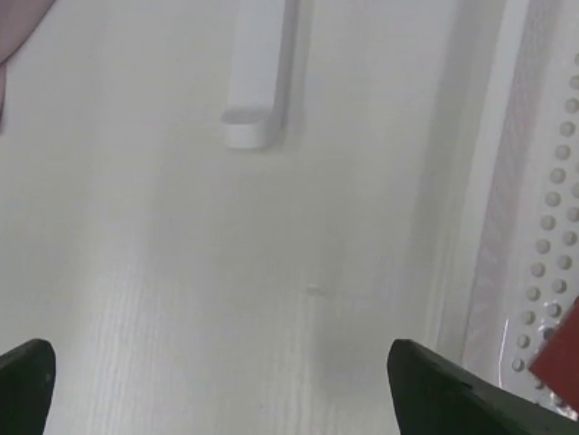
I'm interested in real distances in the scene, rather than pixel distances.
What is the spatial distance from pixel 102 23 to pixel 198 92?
9.2cm

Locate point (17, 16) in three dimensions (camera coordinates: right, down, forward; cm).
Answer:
(-19.3, -14.2, 39.2)

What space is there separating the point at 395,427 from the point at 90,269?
0.209m

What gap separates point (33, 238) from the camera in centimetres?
36.6

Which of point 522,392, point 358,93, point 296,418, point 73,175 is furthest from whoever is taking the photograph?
point 73,175

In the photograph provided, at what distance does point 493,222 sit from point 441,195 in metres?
0.030

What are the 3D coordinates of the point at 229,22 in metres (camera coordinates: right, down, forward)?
(-0.038, -0.121, 0.360)

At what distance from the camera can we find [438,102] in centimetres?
32.0

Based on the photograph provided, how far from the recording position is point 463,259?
0.988 ft

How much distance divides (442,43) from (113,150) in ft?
0.683

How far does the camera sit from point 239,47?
335mm

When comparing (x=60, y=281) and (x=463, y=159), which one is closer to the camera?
(x=463, y=159)

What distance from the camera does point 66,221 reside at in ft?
1.189

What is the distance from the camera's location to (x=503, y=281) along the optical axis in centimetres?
29.1

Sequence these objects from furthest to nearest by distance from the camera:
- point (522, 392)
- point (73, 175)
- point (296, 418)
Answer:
point (73, 175) > point (296, 418) > point (522, 392)

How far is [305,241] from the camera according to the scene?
12.70 inches

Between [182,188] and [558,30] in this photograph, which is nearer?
[558,30]

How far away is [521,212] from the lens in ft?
0.968

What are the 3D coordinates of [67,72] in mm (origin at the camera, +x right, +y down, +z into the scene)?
(-153, -100, 383)

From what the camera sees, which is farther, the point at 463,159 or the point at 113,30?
the point at 113,30

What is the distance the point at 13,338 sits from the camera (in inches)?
14.04

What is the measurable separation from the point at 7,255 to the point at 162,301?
0.124 m

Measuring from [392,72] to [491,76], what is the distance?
0.169ft
